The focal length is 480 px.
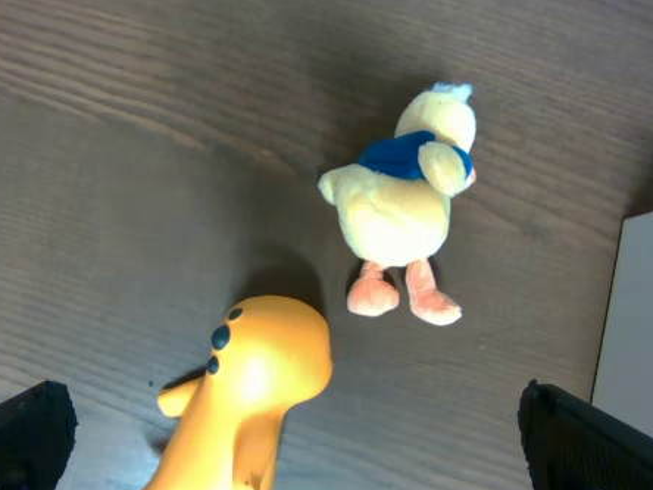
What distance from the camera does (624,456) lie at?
0.071 metres

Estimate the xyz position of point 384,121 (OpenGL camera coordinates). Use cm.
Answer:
(4.0, 8.8, -34.1)

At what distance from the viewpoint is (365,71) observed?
1.133 feet

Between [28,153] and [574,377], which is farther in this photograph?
[574,377]

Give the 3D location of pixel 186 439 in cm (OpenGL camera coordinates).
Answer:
(-7.1, -9.8, -23.7)

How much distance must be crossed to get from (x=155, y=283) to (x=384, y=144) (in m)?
0.169

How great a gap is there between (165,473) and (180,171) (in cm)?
18.3

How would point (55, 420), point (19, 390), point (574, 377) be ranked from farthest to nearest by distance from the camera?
point (574, 377)
point (19, 390)
point (55, 420)

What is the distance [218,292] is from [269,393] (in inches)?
3.47

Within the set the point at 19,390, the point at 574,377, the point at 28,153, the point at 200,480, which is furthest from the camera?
the point at 574,377

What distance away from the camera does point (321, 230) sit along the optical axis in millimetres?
322

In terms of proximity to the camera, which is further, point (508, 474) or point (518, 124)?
point (518, 124)

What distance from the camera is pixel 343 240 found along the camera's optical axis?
0.322 metres

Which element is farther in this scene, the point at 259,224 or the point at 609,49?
the point at 609,49

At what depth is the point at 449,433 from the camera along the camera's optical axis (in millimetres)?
313

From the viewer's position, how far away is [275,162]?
325 mm

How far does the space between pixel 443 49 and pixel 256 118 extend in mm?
149

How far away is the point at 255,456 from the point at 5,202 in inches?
8.97

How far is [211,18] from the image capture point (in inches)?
13.18

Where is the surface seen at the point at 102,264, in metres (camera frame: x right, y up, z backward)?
(-0.145, -0.012, -0.297)

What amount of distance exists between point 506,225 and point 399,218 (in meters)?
0.115

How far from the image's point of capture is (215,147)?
1.049ft

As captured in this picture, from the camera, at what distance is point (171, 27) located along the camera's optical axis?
329 mm
